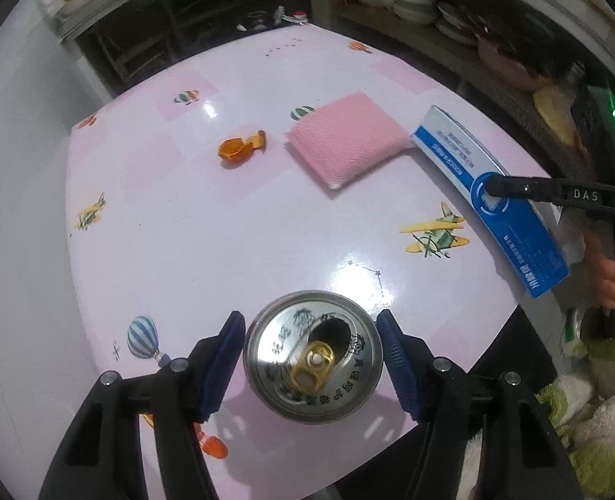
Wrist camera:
Q: Who's farther from the camera here, the red drink can at (312, 356) or pixel (437, 291)?
A: Pixel (437, 291)
Q: Check whether pixel (507, 207) lies at a greater depth than pixel (180, 225). Return a boolean.
A: False
Q: how far the red drink can at (312, 356) from pixel (180, 225)
A: Approximately 7.8 inches
Q: Find the distance between pixel (403, 446) and the camera.
A: Approximately 6.0 inches
Q: Estimate the distance that separates pixel (403, 446) and pixel (272, 333).
A: Approximately 6.2 inches
